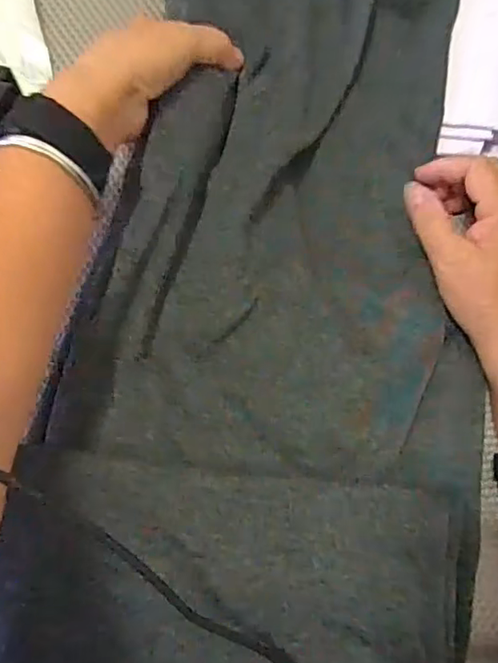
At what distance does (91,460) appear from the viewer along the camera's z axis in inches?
12.16

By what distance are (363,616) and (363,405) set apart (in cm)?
12.2

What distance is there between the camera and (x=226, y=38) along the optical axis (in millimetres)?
359

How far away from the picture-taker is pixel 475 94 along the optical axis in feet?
1.319

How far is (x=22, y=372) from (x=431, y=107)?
322mm

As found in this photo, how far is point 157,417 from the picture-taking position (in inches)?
12.96

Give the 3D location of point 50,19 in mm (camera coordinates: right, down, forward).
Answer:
(-157, -237, 443)

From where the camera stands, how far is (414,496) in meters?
0.308

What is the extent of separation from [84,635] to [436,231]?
0.316 metres

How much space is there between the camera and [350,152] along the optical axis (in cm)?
39.8

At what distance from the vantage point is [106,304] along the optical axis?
1.072 ft

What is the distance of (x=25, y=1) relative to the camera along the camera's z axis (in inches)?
16.99

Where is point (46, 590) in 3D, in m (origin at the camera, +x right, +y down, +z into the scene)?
(-0.114, 0.147, 0.283)

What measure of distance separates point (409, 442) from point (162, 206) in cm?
20.7

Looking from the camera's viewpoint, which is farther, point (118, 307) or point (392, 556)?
point (118, 307)

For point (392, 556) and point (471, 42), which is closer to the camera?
point (392, 556)

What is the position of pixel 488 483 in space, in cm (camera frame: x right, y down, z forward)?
(15.2, 10.1, 35.4)

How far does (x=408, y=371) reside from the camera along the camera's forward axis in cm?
34.9

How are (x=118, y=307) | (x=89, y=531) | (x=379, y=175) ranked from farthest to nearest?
1. (x=379, y=175)
2. (x=118, y=307)
3. (x=89, y=531)

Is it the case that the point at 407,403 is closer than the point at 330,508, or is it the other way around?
the point at 330,508

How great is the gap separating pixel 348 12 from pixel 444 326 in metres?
0.229

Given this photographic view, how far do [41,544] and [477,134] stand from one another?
0.381 meters

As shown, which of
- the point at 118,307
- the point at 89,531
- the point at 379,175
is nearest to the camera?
the point at 89,531
